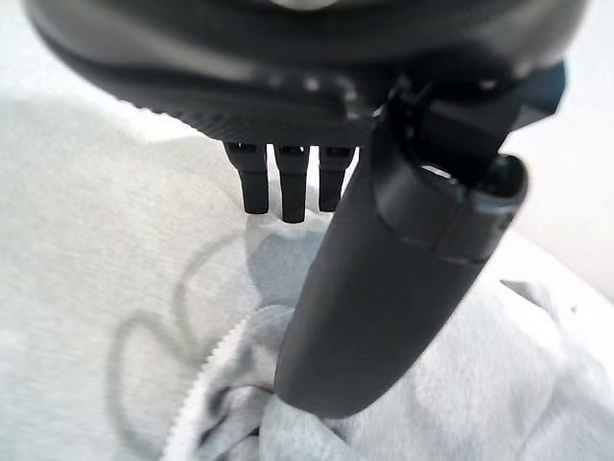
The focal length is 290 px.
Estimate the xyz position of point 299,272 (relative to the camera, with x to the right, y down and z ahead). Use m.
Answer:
(-0.011, 0.016, 0.152)

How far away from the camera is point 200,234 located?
0.146 meters

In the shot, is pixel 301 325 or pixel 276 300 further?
pixel 276 300

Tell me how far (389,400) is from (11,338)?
0.150 meters

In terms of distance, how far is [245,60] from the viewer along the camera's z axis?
0.155 ft

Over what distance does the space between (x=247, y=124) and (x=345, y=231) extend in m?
0.032

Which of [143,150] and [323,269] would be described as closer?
[323,269]

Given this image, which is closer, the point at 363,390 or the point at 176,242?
the point at 363,390

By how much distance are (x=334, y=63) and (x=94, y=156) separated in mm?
154

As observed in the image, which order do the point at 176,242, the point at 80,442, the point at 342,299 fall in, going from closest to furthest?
1. the point at 342,299
2. the point at 80,442
3. the point at 176,242

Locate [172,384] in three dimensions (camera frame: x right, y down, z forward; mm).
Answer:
(-59, 56, 115)

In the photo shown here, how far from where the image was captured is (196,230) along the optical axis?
0.480 ft

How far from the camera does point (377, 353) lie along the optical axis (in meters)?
0.077

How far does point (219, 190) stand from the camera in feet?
0.522

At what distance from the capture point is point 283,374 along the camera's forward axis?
0.094 metres

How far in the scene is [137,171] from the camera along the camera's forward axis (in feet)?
0.496

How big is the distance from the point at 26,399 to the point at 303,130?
13.0cm

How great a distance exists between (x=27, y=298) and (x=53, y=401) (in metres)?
0.042

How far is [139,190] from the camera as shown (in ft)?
0.483

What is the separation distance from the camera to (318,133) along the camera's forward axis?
65 mm

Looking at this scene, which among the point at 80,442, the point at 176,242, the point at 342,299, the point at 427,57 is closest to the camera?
the point at 427,57

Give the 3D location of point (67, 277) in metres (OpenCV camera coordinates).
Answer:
(-0.106, 0.015, 0.121)

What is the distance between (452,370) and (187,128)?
7.57 inches
